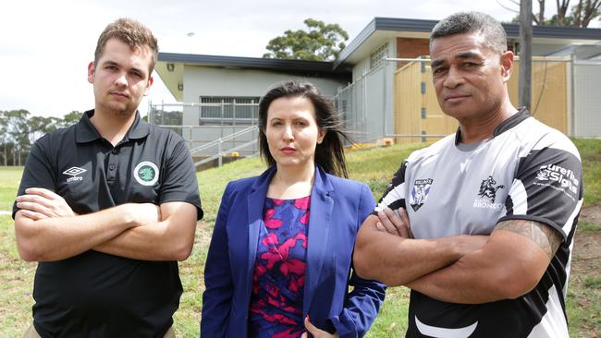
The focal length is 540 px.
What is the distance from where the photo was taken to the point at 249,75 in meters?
24.7

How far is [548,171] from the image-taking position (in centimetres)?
203

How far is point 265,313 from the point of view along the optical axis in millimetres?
2645

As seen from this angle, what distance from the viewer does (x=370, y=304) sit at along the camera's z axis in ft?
8.84

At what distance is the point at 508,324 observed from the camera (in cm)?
204

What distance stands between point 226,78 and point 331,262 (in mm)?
22736

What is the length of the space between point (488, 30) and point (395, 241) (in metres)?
1.00

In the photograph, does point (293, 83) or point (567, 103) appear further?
point (567, 103)

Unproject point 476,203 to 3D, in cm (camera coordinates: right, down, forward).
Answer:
(70, 14, 216)

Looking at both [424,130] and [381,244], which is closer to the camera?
[381,244]

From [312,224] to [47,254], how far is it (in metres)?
1.27

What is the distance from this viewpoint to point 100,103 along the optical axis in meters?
2.89

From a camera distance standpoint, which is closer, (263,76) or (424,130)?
(424,130)

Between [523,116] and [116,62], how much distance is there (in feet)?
6.65

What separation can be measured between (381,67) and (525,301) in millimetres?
12672

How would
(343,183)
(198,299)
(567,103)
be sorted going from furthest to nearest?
(567,103) > (198,299) > (343,183)

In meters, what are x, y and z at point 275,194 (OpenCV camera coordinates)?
(-0.13, 0.13, 2.88)

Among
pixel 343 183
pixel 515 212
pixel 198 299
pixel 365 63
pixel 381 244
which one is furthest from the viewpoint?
pixel 365 63

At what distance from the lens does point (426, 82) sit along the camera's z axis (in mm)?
13469

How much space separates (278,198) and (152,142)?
759 mm

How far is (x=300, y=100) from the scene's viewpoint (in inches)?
115

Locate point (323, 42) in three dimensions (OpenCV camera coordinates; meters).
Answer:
(1.80, -10.12, 43.31)

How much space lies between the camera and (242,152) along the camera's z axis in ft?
69.5
